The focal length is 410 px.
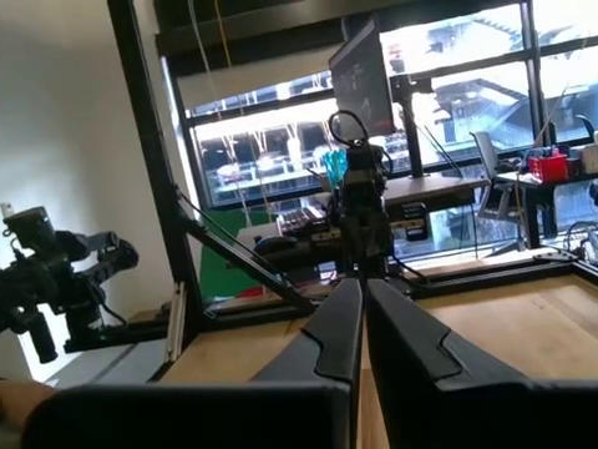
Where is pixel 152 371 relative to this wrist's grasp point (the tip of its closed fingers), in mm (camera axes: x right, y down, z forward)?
(-262, 227, 588)

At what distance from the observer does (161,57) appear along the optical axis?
3546mm

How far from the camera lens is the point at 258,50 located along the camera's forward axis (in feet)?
11.300

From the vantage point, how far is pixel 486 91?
3286mm

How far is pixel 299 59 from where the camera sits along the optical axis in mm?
3400

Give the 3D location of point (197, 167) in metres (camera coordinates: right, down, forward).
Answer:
(-0.888, -0.501, 3.665)

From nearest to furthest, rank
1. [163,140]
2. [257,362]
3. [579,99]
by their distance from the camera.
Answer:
[257,362] < [163,140] < [579,99]

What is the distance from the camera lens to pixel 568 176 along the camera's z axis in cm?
203.6

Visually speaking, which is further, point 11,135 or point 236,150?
point 236,150

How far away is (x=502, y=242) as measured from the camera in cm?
316.9

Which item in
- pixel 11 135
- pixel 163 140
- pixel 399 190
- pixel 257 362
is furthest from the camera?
pixel 11 135

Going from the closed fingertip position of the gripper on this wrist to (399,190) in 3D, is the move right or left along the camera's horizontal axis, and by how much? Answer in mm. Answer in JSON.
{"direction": "right", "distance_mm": 313}

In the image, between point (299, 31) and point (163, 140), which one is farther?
point (299, 31)

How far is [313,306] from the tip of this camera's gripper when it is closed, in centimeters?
68.2

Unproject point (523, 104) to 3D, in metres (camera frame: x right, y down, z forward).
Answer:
(1.884, -1.007, 3.247)

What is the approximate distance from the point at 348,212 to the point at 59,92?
10.260 feet

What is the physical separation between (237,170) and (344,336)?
3.624 m

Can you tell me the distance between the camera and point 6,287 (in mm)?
679

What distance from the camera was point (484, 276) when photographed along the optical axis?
745mm

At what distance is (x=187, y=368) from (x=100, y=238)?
497 millimetres

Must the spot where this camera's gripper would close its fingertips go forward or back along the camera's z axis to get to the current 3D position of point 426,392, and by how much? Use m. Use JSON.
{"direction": "back", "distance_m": 0.048}

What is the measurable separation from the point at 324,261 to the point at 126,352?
481mm

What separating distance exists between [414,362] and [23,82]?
3.405 meters

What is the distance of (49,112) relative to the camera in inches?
114.93

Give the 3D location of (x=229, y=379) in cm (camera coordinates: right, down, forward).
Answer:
(-9.9, 22.6, 59.9)

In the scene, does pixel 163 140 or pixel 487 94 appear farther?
pixel 487 94

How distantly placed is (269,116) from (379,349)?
356.7cm
